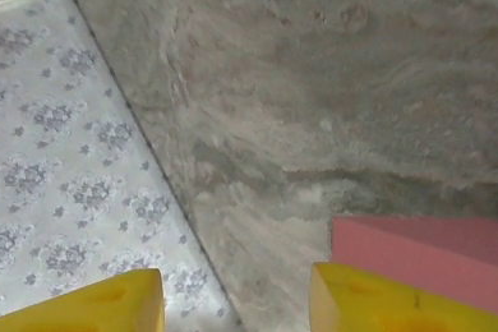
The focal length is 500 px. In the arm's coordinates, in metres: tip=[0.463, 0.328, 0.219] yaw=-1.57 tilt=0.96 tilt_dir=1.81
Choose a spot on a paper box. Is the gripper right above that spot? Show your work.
Paper box: pixel (485, 261)
Spot straight below the gripper: right of the picture
Offset right in the picture ≈ 0.013 m, ignoring height (the point only appears left of the landing spot because of the viewpoint)
Offset up in the picture ≈ -0.050 m
Picture right, in the arm's axes = (cos(yaw), sin(yaw)) = (cos(-1.57), sin(-1.57)) = (0.001, -1.000)
Picture up, in the arm's axes = (-sin(yaw), cos(yaw)) = (1.000, 0.001)
Move = offset right × picture right + offset up × picture up = 0.013 × (0.001, -1.000) + (-0.050) × (1.000, 0.001) = (-0.050, -0.013) m
New position = tip + move = (0.463, 0.328) + (-0.050, -0.013) = (0.413, 0.315) m
Length of the move = √((-0.050)² + (-0.013)²) = 0.052 m
Lined up (within 0.02 m)? 0.052 ≥ 0.02, so no
